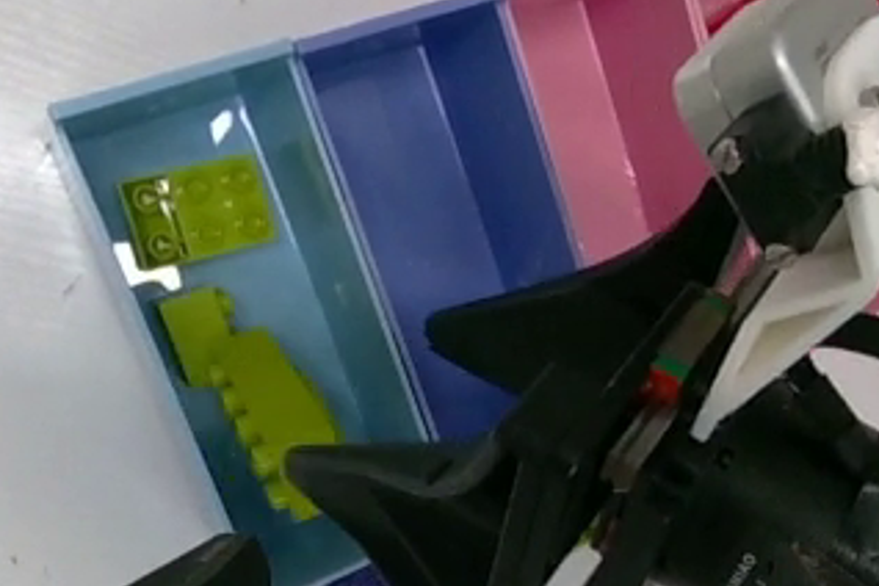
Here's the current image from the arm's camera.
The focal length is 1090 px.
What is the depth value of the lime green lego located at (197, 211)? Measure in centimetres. Looks like 37 centimeters.
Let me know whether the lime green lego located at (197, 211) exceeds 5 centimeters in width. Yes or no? no
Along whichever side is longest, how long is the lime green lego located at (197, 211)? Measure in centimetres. 5 centimeters or so.
